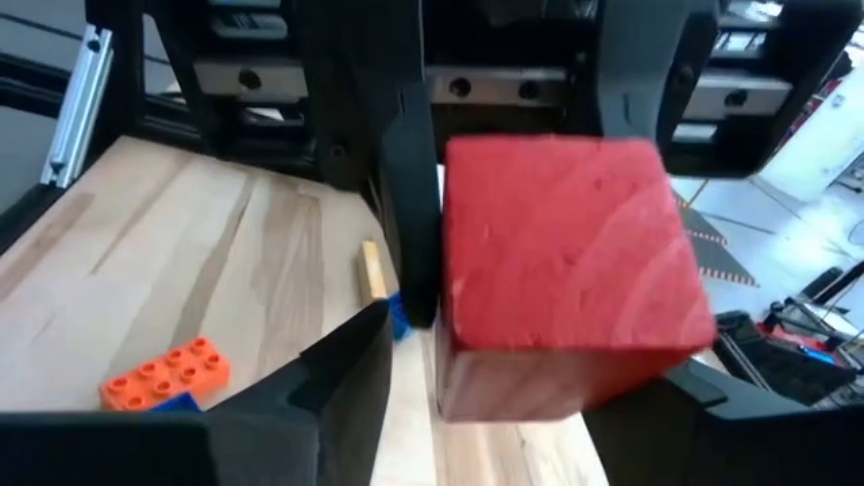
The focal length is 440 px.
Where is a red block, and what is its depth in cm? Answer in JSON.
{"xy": [577, 312], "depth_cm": 5.8}
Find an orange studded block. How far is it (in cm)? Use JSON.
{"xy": [191, 370], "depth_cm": 27.7}
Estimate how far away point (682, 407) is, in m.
0.06
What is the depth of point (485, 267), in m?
0.06
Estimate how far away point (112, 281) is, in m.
0.33
